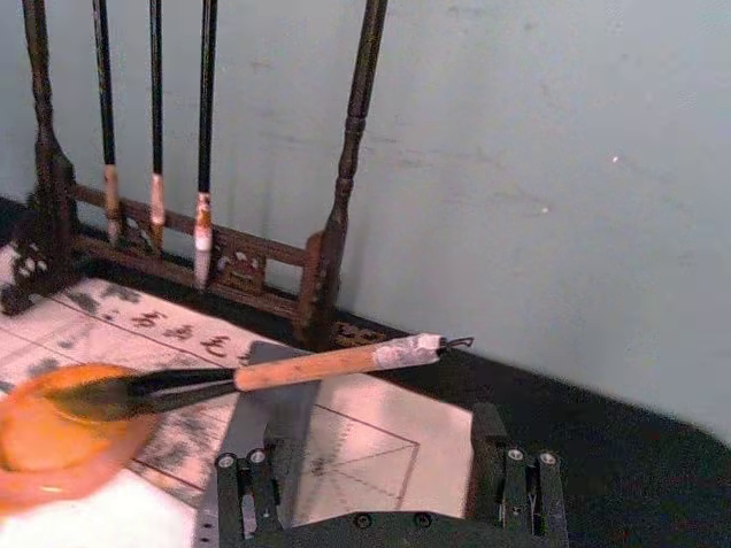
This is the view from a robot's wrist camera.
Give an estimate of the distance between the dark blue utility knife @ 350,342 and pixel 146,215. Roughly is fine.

Not in the image.

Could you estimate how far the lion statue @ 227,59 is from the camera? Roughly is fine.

No lion statue in view.

I want to know how far pixel 77,41 is from pixel 691,330. Roughly is fine.

647 mm.

How far is the brush @ 309,367 from me, looking through this camera? Roughly is fine.

235 mm.

